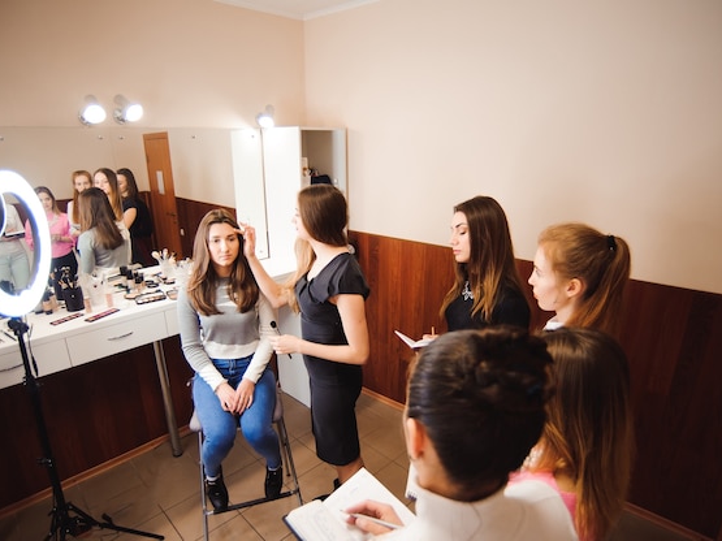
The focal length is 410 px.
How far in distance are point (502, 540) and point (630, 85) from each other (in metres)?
1.84

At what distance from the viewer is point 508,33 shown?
2023 mm

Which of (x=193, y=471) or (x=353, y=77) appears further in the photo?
(x=353, y=77)

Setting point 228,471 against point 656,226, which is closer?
point 656,226

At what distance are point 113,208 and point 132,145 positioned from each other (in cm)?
37

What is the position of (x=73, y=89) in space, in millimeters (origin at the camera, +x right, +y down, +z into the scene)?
(-1455, -917, 2037)

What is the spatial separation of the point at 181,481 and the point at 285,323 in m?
1.08

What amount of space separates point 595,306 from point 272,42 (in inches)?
103

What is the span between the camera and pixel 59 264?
2.09 m

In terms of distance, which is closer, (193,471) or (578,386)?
(578,386)

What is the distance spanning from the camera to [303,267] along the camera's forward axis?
5.69 ft

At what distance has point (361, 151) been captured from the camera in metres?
2.78

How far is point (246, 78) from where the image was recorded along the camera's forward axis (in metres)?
2.73

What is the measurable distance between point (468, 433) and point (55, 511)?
1.92m

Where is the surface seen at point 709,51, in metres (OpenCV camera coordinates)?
(1.30, -0.82, 1.57)

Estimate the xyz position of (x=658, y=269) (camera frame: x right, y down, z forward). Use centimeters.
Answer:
(129, 0, 182)

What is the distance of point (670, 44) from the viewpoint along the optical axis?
163 centimetres

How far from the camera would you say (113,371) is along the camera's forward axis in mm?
2282

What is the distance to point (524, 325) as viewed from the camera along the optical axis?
160 cm

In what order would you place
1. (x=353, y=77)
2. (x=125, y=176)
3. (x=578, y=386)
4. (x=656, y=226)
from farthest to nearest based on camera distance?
(x=353, y=77)
(x=125, y=176)
(x=656, y=226)
(x=578, y=386)

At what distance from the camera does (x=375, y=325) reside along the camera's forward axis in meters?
2.98

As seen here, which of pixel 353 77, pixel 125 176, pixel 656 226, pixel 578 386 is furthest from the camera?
pixel 353 77

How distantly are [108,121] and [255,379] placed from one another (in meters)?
1.60
